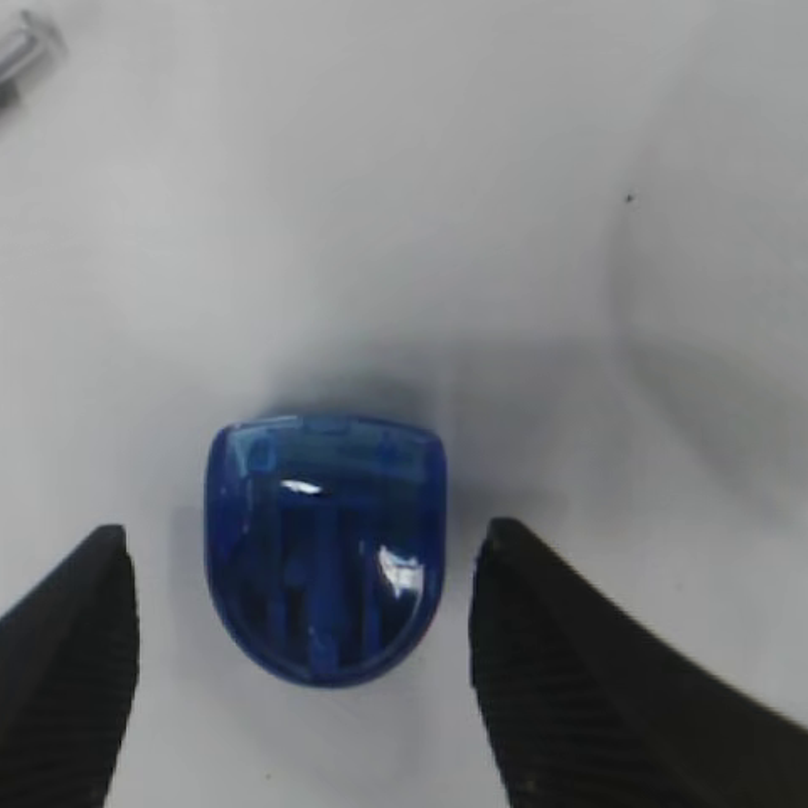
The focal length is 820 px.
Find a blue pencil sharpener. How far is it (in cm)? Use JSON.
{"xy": [325, 505], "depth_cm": 12.2}
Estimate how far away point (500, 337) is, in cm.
13.0
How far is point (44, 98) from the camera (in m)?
0.129
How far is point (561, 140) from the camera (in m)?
0.123
